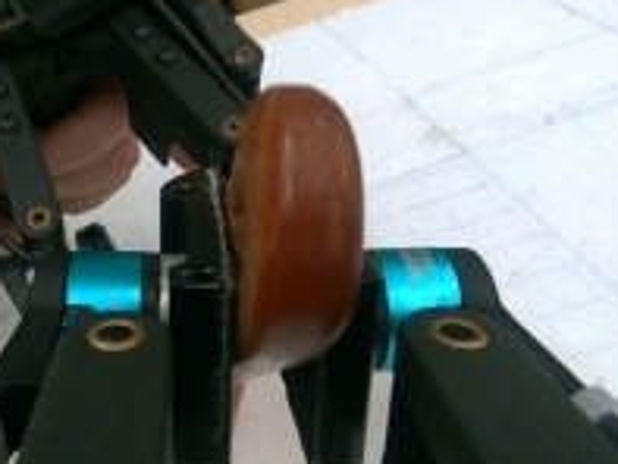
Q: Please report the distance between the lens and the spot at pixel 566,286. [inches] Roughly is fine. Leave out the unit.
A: 11
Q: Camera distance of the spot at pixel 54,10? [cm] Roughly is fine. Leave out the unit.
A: 16
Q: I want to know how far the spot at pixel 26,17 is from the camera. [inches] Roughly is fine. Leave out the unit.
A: 6
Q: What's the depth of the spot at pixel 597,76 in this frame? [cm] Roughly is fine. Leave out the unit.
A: 39
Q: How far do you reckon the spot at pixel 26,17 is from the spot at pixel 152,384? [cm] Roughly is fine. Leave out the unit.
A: 13
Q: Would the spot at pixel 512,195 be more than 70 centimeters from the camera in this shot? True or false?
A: false
